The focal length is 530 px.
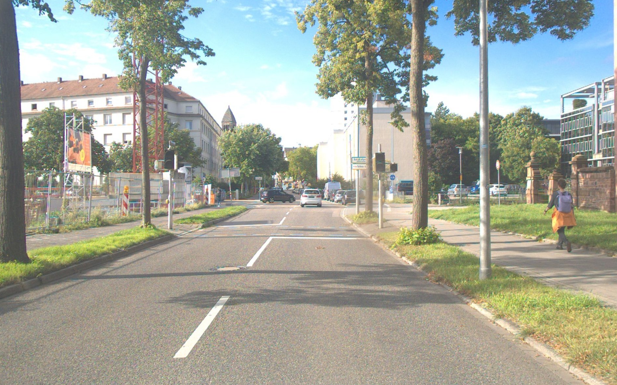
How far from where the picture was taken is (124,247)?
14.1 meters

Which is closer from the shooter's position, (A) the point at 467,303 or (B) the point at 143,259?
(A) the point at 467,303

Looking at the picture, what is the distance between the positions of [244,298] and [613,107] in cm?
2475

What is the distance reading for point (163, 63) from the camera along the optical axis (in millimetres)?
15717

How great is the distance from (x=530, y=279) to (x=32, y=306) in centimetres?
767

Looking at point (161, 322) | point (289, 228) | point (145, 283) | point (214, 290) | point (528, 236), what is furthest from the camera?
point (289, 228)

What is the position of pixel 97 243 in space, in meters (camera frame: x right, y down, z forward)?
(-5.77, 1.32, 14.54)

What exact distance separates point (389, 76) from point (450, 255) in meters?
16.5

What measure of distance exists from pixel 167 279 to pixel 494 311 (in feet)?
19.1

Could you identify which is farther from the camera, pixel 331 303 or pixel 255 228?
pixel 255 228

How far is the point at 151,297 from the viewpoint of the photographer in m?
8.05

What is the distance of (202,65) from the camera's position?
15.1m

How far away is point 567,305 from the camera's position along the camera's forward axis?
6.61 meters

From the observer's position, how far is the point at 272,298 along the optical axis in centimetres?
781

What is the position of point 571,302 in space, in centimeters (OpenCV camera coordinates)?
(331, 132, 663)

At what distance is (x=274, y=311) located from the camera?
23.0 feet

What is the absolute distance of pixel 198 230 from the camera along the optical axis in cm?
2349

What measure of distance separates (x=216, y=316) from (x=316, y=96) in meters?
22.4

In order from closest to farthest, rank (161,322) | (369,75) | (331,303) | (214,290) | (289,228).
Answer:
(161,322)
(331,303)
(214,290)
(289,228)
(369,75)

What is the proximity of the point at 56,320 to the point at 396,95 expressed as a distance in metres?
21.8

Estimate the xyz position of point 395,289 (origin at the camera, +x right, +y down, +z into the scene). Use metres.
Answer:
(1.43, 1.53, 8.67)

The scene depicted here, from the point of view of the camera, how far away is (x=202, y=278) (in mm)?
9757

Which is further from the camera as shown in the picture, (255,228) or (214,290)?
(255,228)
